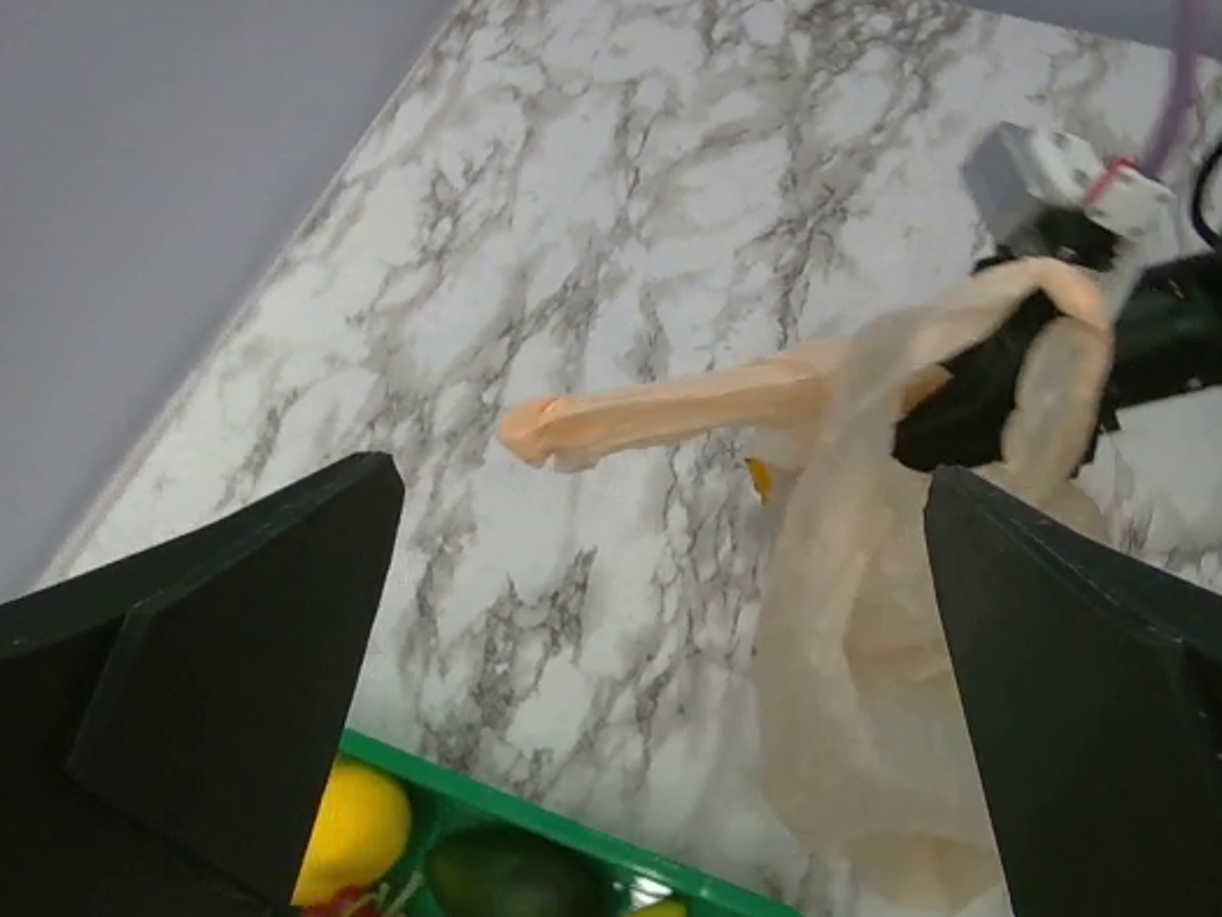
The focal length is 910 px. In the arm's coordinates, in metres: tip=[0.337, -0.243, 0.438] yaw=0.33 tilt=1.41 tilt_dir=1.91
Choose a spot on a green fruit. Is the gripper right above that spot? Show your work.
Green fruit: pixel (489, 876)
Where the gripper would land: (713, 789)
Gap right in the picture: about -0.110 m
Gap up in the picture: about -0.045 m
Picture right, in the arm's axes = (cos(yaw), sin(yaw)) = (cos(0.33), sin(0.33)) = (0.946, 0.324)
Picture up, in the arm's axes = (-sin(yaw), cos(yaw)) = (-0.324, 0.946)
Move = gap right * picture right + gap up * picture up = -0.110 * (0.946, 0.324) + (-0.045) * (-0.324, 0.946) = (-0.089, -0.078) m
Goal = tip + move = (0.337, -0.243) + (-0.089, -0.078) = (0.248, -0.321) m
Length of the move = sqrt((-0.089)^2 + (-0.078)^2) = 0.118 m
Lined up (within 0.02 m)? 0.118 >= 0.02, so no
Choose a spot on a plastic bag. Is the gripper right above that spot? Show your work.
Plastic bag: pixel (867, 755)
Where the gripper would land: (713, 789)
Gap right in the picture: about 0.057 m
Gap up in the picture: about -0.014 m, after correcting for the viewing angle (in raw pixels, the point is above the landing spot)
Picture right, in the arm's axes = (cos(yaw), sin(yaw)) = (cos(0.33), sin(0.33)) = (0.946, 0.324)
Picture up, in the arm's axes = (-sin(yaw), cos(yaw)) = (-0.324, 0.946)
Move = gap right * picture right + gap up * picture up = 0.057 * (0.946, 0.324) + (-0.014) * (-0.324, 0.946) = (0.058, 0.005) m
Goal = tip + move = (0.337, -0.243) + (0.058, 0.005) = (0.395, -0.238) m
Length of the move = sqrt(0.058^2 + 0.005^2) = 0.058 m
Lined up (within 0.02 m)? 0.058 >= 0.02, so no
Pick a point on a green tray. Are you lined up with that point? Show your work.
Green tray: pixel (448, 801)
Where the gripper would land: (713, 789)
Gap right in the picture: about -0.148 m
Gap up in the picture: about -0.006 m
Picture right, in the arm's axes = (cos(yaw), sin(yaw)) = (cos(0.33), sin(0.33)) = (0.946, 0.324)
Picture up, in the arm's axes = (-sin(yaw), cos(yaw)) = (-0.324, 0.946)
Move = gap right * picture right + gap up * picture up = -0.148 * (0.946, 0.324) + (-0.006) * (-0.324, 0.946) = (-0.138, -0.054) m
Goal = tip + move = (0.337, -0.243) + (-0.138, -0.054) = (0.199, -0.297) m
Length of the move = sqrt((-0.138)^2 + (-0.054)^2) = 0.148 m
Lined up (within 0.02 m)? 0.148 >= 0.02, so no
